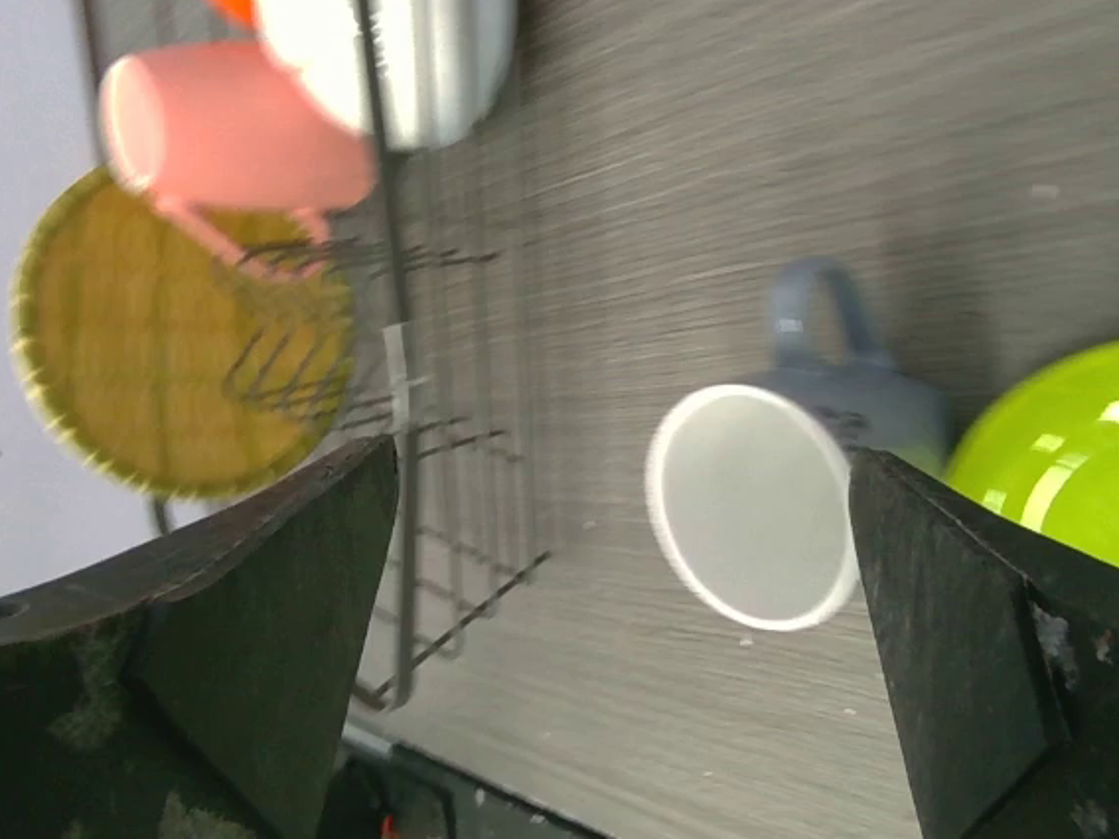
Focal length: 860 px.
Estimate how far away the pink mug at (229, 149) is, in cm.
39.7
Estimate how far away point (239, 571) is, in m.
0.09
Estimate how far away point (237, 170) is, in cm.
38.4
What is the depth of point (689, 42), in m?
0.32
